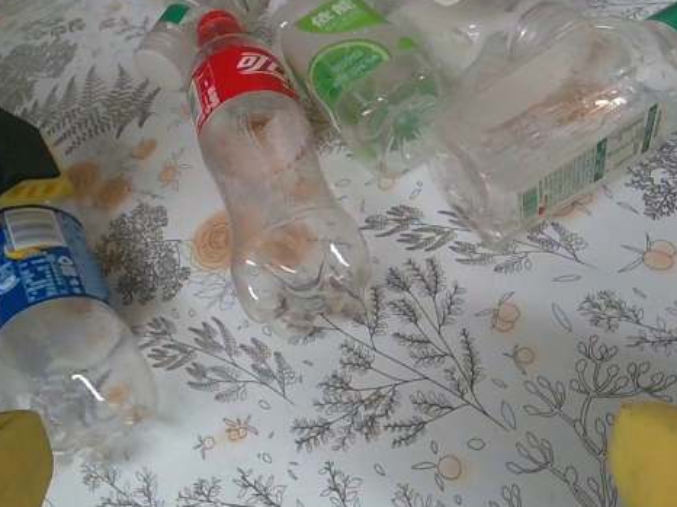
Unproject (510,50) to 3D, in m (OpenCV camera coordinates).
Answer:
(0.087, -0.103, 0.283)

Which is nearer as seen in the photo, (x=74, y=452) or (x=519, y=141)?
(x=519, y=141)

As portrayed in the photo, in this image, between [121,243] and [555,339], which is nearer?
[555,339]

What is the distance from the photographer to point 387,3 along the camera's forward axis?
316 millimetres

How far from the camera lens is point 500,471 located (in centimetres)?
22.0

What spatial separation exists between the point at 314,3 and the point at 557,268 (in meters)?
0.199

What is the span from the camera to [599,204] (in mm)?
264

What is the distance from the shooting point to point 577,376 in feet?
0.750

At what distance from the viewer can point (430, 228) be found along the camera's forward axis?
11.27 inches

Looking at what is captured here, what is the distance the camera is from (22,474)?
8.8 cm

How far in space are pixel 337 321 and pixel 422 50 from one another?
142mm

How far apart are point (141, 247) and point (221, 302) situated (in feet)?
0.250

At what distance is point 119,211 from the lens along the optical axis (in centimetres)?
36.4

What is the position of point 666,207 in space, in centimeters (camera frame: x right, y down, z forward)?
(14.6, -2.1, 25.4)

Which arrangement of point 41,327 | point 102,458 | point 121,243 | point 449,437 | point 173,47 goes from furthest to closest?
1. point 173,47
2. point 121,243
3. point 102,458
4. point 41,327
5. point 449,437

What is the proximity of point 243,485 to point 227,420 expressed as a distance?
0.100ft

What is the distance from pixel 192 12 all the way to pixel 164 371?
248 millimetres

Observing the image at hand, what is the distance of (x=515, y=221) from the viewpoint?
0.245m

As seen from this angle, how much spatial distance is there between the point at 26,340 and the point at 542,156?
0.770 feet

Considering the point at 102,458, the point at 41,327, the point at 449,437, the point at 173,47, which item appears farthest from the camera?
the point at 173,47

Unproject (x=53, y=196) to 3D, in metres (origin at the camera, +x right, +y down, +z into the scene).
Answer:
(-0.158, -0.031, 0.307)

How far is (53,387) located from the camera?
0.241 meters

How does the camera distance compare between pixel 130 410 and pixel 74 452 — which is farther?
pixel 74 452
